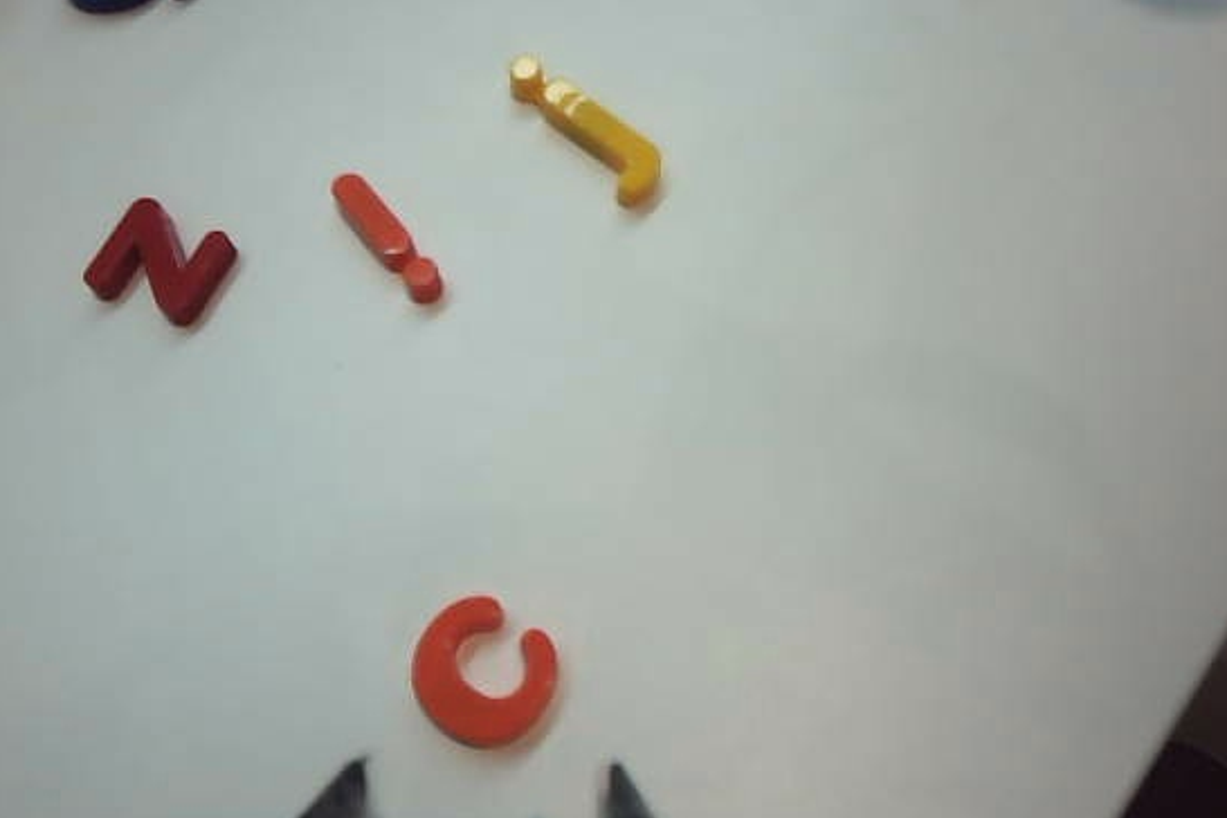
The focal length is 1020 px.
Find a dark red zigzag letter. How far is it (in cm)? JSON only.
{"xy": [142, 241], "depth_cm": 20.2}
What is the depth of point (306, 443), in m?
0.190
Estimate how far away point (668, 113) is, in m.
0.217
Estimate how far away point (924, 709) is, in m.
0.169
